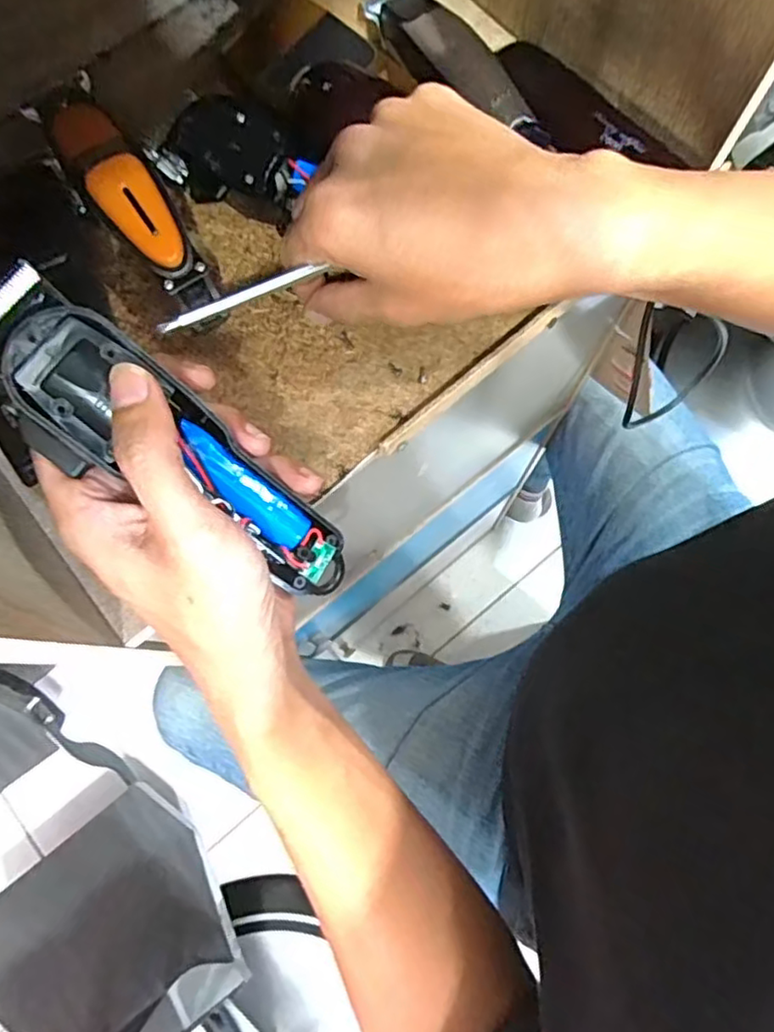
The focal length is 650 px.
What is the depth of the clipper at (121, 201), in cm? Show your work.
Endpoints: (48, 103), (219, 295)
Real size ≈ 13.3 cm
Size in the image = √((219 - 48)² + (295 - 103)²) = 257 px
Depth = focal length · real size / size in the image = 650 · 13.3 / 257 = 33.6 cm
